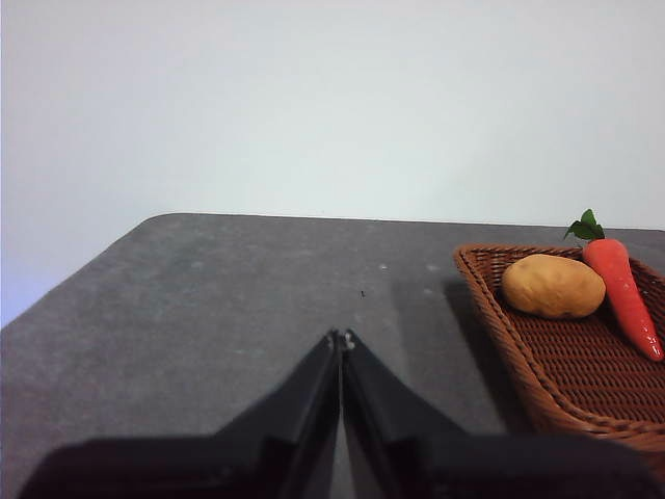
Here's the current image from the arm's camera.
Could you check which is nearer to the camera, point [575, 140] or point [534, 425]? point [534, 425]
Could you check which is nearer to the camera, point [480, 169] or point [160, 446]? point [160, 446]
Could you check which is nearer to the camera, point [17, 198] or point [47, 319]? point [47, 319]
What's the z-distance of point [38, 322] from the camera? 45.5 cm
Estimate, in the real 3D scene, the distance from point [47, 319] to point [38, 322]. 0.7 cm
